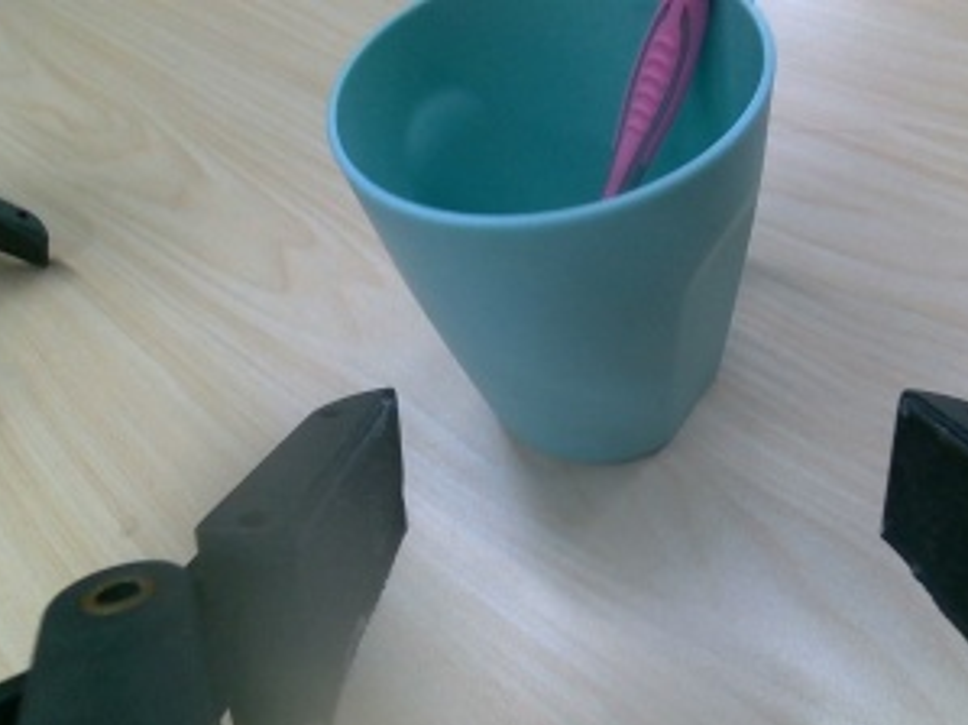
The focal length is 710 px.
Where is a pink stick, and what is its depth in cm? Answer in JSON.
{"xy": [652, 89], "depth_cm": 15.8}
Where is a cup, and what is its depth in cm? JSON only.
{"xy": [561, 244], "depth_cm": 11.5}
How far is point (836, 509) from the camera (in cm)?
18.1
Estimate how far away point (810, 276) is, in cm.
22.4
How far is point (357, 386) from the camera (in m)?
0.22
